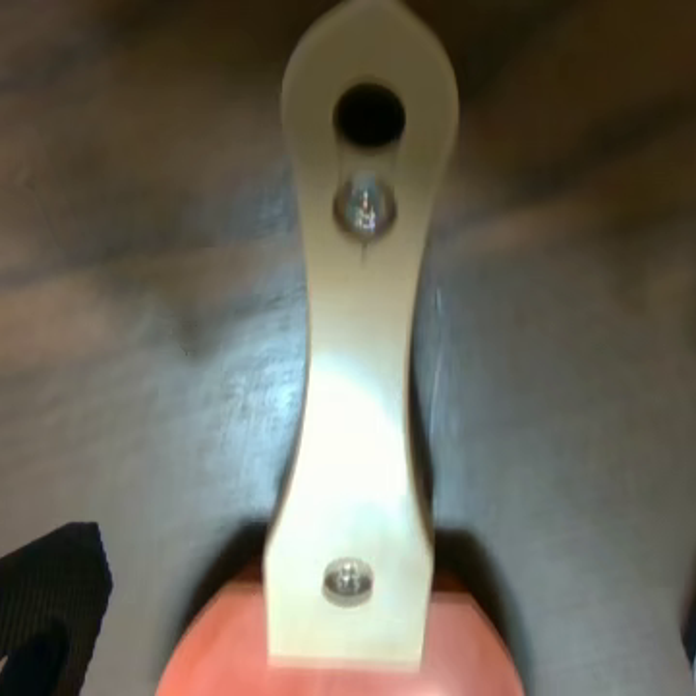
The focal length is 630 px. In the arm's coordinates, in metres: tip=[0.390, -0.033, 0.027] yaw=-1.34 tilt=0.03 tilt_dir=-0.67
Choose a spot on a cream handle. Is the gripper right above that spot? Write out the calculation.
Cream handle: pixel (348, 548)
Where the gripper would land: (396, 479)
Offset right in the picture ~ -0.009 m
Offset up in the picture ~ -0.016 m
Picture right, in the arm's axes = (cos(yaw), sin(yaw)) = (cos(-1.34), sin(-1.34)) = (0.229, -0.973)
Picture up, in the arm's axes = (-sin(yaw), cos(yaw)) = (0.973, 0.229)
Move = offset right * picture right + offset up * picture up = -0.009 * (0.229, -0.973) + (-0.016) * (0.973, 0.229) = (-0.018, 0.005) m
Target = tip + move = (0.390, -0.033) + (-0.018, 0.005) = (0.372, -0.028) m
Distance to move = sqrt((-0.018)**2 + 0.005**2) = 0.019 m
Lined up (within 0.02 m)? 0.019 < 0.02, so yes
